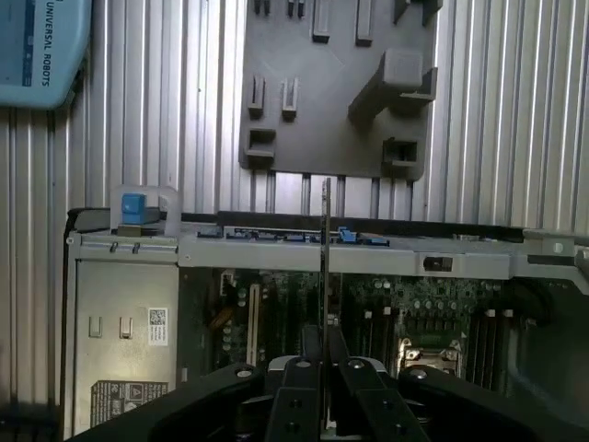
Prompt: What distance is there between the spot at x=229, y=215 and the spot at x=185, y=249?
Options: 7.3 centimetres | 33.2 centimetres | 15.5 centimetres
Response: 15.5 centimetres

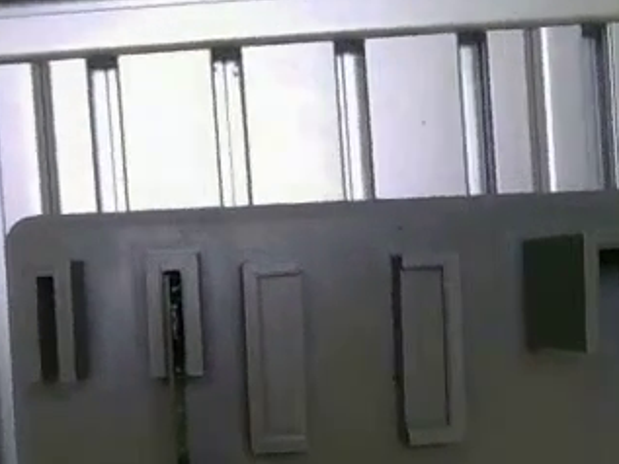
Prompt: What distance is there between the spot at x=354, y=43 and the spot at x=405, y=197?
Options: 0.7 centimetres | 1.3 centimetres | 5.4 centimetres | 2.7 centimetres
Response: 5.4 centimetres

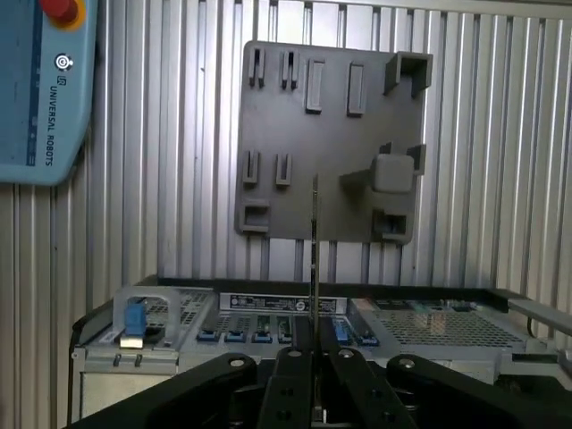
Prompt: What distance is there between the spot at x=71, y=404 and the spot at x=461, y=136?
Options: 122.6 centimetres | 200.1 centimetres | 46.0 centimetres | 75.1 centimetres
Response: 46.0 centimetres

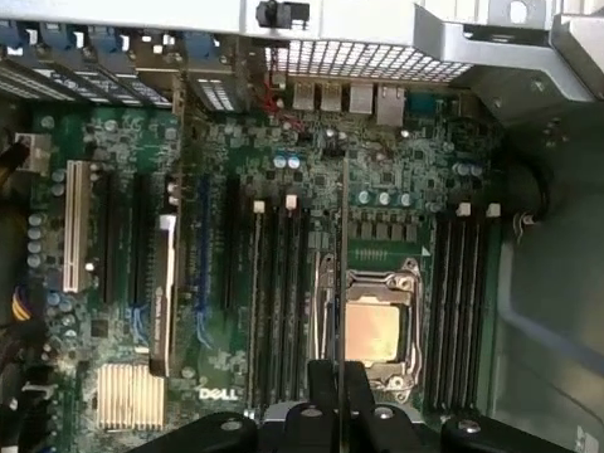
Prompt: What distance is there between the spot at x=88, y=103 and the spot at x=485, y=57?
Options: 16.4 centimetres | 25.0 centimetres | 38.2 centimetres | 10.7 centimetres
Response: 25.0 centimetres

